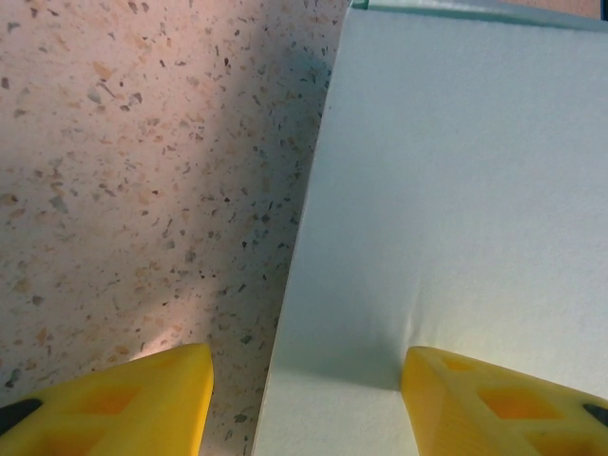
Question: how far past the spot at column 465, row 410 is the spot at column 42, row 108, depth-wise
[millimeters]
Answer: 21

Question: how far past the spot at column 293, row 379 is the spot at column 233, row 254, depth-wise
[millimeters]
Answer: 22

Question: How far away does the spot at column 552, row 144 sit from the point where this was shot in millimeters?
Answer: 97

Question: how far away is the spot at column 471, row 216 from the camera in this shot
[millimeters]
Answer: 97

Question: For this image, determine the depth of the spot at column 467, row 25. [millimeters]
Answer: 98

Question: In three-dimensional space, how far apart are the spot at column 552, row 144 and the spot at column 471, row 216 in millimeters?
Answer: 29

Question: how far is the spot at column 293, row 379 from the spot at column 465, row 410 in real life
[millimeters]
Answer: 47

